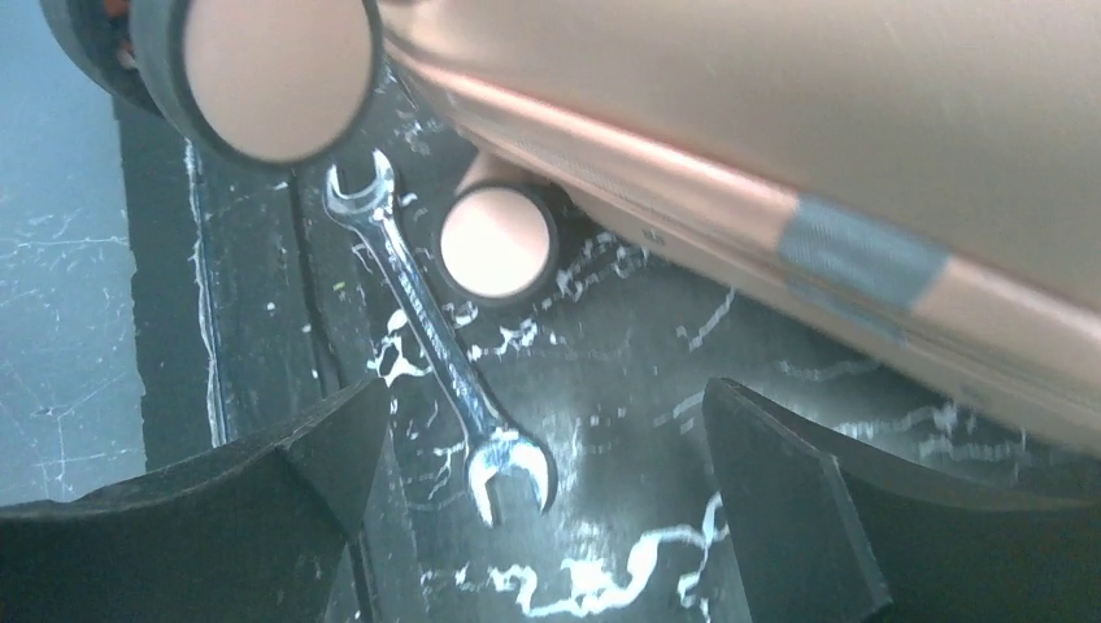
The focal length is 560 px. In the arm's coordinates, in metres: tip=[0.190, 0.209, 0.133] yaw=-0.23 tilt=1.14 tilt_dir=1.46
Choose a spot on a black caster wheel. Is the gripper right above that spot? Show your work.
Black caster wheel: pixel (257, 68)
Going straight down, the gripper lands at: (608, 419)
Error right in the image ≈ -0.048 m
Error up in the image ≈ 0.063 m
Image right, in the arm's axes = (cos(yaw), sin(yaw)) = (cos(-0.23), sin(-0.23)) = (0.974, -0.228)
Image up, in the arm's axes = (-sin(yaw), cos(yaw)) = (0.228, 0.974)
Move = error right · image right + error up · image up = -0.048 · (0.974, -0.228) + 0.063 · (0.228, 0.974) = (-0.032, 0.072) m
Target = tip + move = (0.190, 0.209) + (-0.032, 0.072) = (0.158, 0.281) m
Distance to move = √((-0.032)² + 0.072²) = 0.079 m
Lined up (within 0.02 m)? 0.079 ≥ 0.02, so no
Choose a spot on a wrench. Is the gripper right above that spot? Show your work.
Wrench: pixel (503, 453)
Going straight down, the gripper lands at: (608, 419)
Error right in the image ≈ -0.051 m
Error up in the image ≈ -0.015 m
Image right, in the arm's axes = (cos(yaw), sin(yaw)) = (cos(-0.23), sin(-0.23)) = (0.974, -0.228)
Image up, in the arm's axes = (-sin(yaw), cos(yaw)) = (0.228, 0.974)
Move = error right · image right + error up · image up = -0.051 · (0.974, -0.228) + (-0.015) · (0.228, 0.974) = (-0.053, -0.003) m
Target = tip + move = (0.190, 0.209) + (-0.053, -0.003) = (0.137, 0.206) m
Distance to move = √((-0.053)² + (-0.003)²) = 0.053 m
Lined up (within 0.02 m)? 0.053 ≥ 0.02, so no
